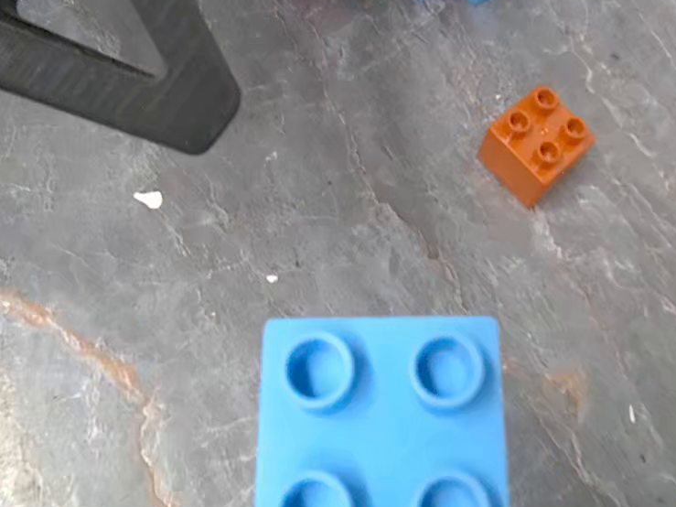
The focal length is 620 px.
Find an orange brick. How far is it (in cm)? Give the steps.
Pixel: (532, 145)
Endpoints: (498, 178), (567, 110)
Apparent size = √((567 - 498)² + (178 - 110)²) = 97 px
Actual size ≈ 3.7 cm
Depth = focal length · actual size / apparent size = 620 · 3.7 / 97 = 23.6 cm
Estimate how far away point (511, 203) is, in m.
0.25
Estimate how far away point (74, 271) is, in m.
0.23
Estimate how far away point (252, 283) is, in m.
0.23
